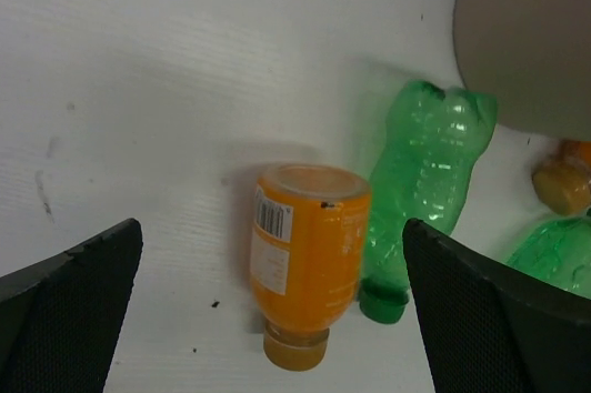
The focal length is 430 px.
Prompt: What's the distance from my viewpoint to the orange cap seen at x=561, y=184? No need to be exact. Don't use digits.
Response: thirty-two centimetres

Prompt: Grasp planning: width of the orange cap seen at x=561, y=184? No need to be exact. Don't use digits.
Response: four centimetres

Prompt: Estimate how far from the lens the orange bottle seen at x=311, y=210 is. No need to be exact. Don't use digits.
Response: twenty-one centimetres

